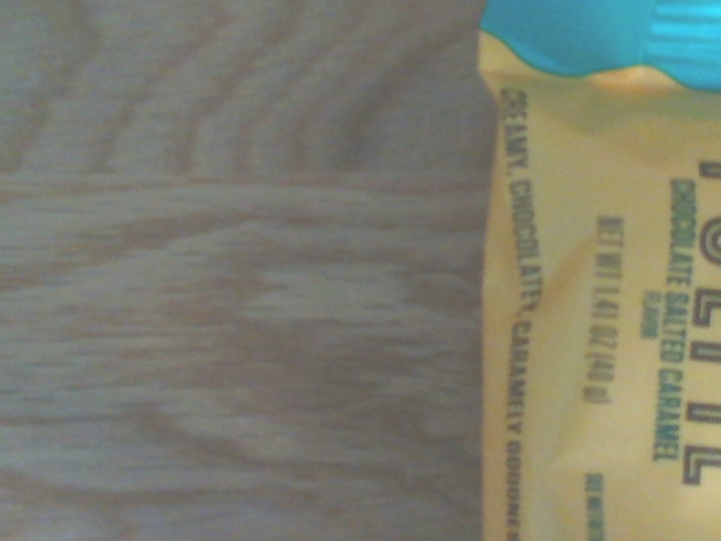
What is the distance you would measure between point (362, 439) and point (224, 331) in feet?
0.088

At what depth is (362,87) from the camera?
174 mm

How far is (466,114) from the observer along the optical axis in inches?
6.89

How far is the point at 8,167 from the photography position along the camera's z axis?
170mm

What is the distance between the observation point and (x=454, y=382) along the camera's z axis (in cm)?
17.2

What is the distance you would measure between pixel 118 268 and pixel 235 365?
0.076 feet

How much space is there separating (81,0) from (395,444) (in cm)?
8.4

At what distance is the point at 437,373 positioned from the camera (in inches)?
6.78

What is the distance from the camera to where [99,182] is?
171 mm

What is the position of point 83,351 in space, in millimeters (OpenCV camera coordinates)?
(-42, 12, 169)

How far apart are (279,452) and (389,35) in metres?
0.067

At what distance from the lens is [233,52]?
173mm

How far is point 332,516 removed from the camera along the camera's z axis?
0.170 metres

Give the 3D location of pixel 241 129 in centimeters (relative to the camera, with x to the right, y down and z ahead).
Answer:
(-1.9, -2.2, 17.2)

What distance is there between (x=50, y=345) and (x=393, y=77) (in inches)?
2.63

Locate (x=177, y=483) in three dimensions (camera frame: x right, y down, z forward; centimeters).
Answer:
(-2.8, 3.2, 16.9)

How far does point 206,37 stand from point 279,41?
0.037ft

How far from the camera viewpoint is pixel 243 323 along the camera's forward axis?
17.1 centimetres
